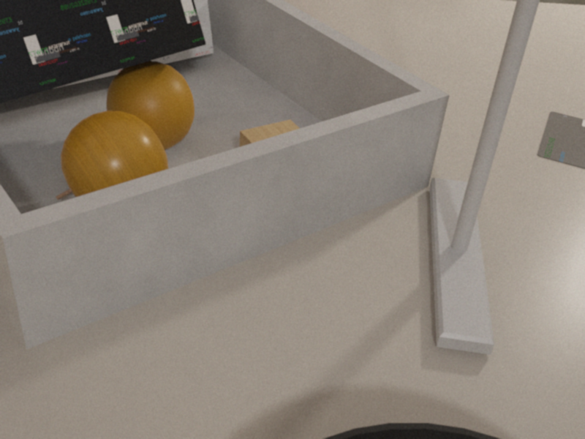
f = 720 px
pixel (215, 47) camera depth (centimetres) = 68.8
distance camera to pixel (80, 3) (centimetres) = 44.2
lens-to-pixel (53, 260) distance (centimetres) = 35.6
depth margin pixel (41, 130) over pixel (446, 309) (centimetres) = 13.7
